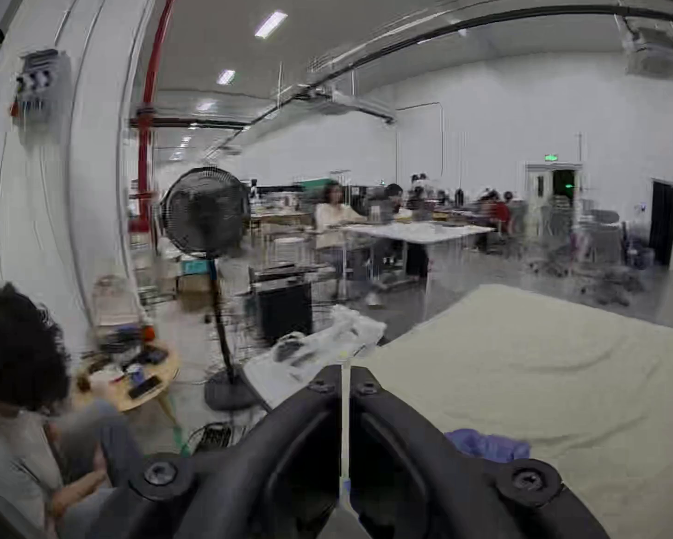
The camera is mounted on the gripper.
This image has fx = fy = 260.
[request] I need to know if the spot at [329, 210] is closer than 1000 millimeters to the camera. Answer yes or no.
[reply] no
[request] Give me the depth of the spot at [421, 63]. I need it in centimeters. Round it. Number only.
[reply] 631
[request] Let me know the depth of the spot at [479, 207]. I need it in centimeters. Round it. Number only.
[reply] 452
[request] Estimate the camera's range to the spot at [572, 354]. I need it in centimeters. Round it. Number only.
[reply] 68
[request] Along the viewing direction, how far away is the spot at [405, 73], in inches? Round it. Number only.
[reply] 282
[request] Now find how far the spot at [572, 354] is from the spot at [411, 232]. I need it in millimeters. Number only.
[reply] 1346
